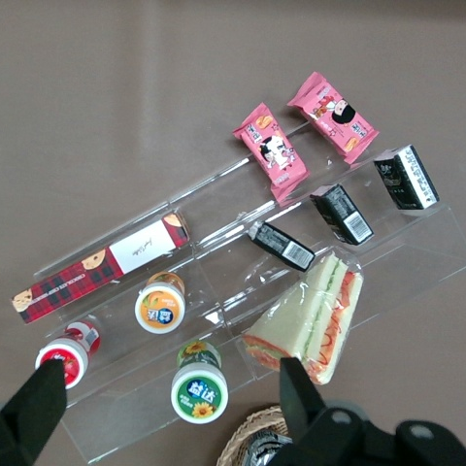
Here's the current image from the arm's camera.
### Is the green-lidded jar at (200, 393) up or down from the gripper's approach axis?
down

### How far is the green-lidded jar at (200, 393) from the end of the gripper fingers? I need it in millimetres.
224

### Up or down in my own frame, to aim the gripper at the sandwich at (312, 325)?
down

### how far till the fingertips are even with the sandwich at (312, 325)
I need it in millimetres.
191

